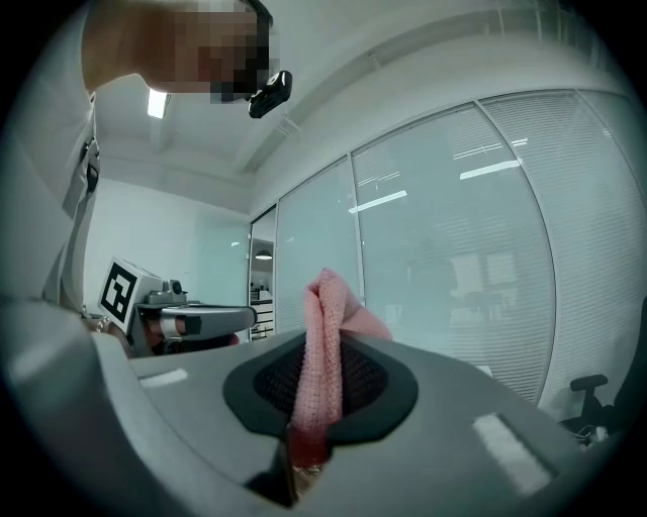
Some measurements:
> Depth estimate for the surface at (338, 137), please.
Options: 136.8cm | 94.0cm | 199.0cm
136.8cm
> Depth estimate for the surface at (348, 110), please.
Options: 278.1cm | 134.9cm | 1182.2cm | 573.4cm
134.9cm
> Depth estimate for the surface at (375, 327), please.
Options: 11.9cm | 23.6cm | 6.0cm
11.9cm
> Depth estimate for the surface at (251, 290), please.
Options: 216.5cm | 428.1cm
216.5cm
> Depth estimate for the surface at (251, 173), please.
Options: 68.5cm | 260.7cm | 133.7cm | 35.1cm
260.7cm
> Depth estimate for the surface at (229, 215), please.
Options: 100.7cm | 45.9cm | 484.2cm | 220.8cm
220.8cm
